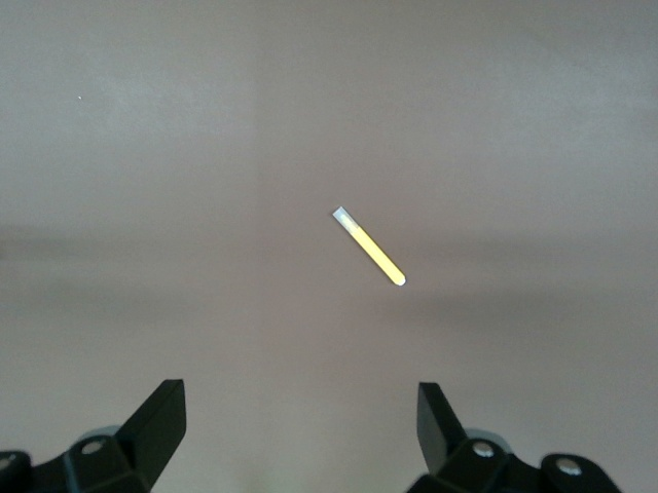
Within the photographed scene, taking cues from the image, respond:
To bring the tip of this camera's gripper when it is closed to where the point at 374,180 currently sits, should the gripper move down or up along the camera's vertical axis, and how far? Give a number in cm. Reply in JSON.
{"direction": "up", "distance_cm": 14.6}

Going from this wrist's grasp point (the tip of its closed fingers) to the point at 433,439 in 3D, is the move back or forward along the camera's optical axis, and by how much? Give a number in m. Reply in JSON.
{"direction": "back", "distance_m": 0.037}

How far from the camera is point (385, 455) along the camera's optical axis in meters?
0.599

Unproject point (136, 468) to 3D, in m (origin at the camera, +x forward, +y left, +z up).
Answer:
(0.114, 0.056, -0.064)

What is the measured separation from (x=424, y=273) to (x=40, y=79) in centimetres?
53.5

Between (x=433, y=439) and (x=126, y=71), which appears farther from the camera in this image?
(x=126, y=71)

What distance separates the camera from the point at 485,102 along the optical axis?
484 millimetres

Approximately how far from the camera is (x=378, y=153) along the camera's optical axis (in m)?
0.498

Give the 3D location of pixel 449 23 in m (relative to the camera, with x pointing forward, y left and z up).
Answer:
(0.464, -0.139, 0.265)

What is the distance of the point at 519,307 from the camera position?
1.790 feet

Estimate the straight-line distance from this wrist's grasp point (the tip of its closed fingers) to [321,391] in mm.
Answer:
437

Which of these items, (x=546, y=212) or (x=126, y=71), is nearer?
(x=126, y=71)

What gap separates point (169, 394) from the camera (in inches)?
5.33

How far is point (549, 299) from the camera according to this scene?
54.3 centimetres

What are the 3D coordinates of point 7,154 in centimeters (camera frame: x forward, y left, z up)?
(49.6, 40.8, 11.8)

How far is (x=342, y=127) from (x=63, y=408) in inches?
22.34

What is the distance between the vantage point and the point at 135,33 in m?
0.465

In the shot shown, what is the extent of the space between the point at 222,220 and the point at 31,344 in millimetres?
333

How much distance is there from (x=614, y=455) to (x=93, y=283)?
0.802m

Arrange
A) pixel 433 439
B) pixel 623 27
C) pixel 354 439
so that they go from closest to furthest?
pixel 433 439, pixel 623 27, pixel 354 439

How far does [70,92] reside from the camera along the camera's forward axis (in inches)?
18.89

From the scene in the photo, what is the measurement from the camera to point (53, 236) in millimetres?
521

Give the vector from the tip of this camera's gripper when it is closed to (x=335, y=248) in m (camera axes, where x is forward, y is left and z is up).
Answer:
(0.362, -0.016, 0.060)

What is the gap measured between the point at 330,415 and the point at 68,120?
20.74 inches

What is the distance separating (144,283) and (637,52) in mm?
683

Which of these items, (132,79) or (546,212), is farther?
(546,212)

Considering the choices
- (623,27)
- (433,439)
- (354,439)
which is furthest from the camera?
(354,439)
